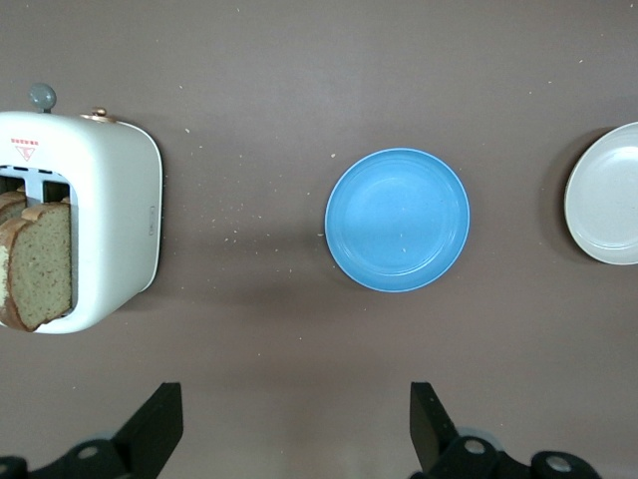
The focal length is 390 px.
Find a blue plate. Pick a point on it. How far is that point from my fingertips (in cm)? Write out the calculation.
Where the fingertips would meet: at (298, 390), depth: about 16.4 cm
Blue plate: at (397, 212), depth: about 54.4 cm
Ahead = object depth - fingertip depth = 54.4 - 16.4 = 38.0 cm
Right of the fingertips: about 11.5 cm
Down from the fingertips: about -10.7 cm
Distance = sqrt(ahead^2 + right^2 + down^2) = sqrt(38.0^2 + 11.5^2 + (-10.7)^2) = 41.1 cm
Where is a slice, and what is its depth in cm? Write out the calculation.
Position in the image: (36, 239)
Edges: (35, 206), (35, 328)
Span in the image = 328 - 206 = 122 px
Actual span: about 11.0 cm
Depth = focal length * actual span / span in the image = 390 * 11.0 / 122 = 35.2 cm
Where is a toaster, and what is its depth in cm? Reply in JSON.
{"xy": [98, 160], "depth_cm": 37.1}
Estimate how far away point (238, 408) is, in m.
0.612
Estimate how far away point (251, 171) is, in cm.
52.8
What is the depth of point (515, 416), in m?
0.633
